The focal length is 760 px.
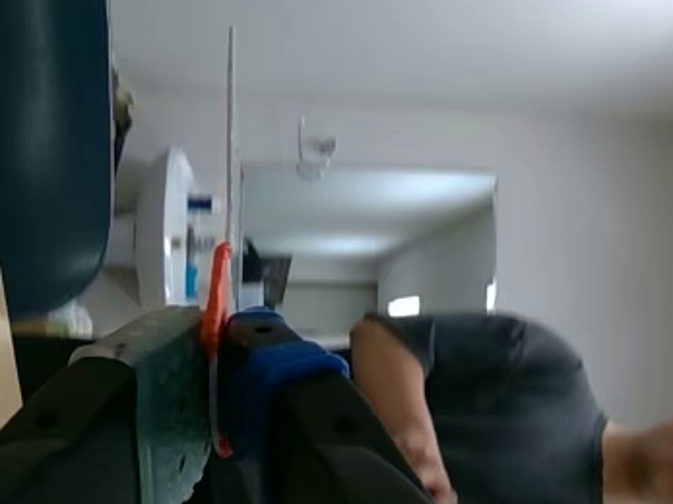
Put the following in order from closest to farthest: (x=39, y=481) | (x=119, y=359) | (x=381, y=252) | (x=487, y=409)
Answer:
(x=39, y=481)
(x=119, y=359)
(x=487, y=409)
(x=381, y=252)

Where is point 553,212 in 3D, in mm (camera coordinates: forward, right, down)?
(2809, 780, -139)

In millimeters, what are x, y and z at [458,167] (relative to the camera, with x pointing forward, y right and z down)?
(2788, 434, -298)

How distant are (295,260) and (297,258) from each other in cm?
1.1

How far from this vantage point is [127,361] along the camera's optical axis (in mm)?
97

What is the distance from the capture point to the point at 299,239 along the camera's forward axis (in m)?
3.133

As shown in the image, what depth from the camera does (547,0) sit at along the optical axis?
2052 millimetres

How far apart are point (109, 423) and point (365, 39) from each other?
2295mm

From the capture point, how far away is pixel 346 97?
8.921ft

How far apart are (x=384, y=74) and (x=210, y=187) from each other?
712mm

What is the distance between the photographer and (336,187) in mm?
2835

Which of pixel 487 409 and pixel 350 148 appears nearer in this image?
pixel 487 409

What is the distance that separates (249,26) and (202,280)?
2.869ft

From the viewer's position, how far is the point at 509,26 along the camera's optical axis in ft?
7.212

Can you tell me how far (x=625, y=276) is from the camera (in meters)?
2.807

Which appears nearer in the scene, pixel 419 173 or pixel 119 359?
pixel 119 359

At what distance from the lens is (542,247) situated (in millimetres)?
2793

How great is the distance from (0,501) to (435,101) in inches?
107.90

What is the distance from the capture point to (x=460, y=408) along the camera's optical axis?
41.89 inches

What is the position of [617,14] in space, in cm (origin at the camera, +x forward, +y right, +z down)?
(211.6, 74.6, -63.0)

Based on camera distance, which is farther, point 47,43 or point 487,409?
point 487,409

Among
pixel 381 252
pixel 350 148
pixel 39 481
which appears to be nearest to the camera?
pixel 39 481

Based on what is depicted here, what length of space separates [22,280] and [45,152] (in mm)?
102
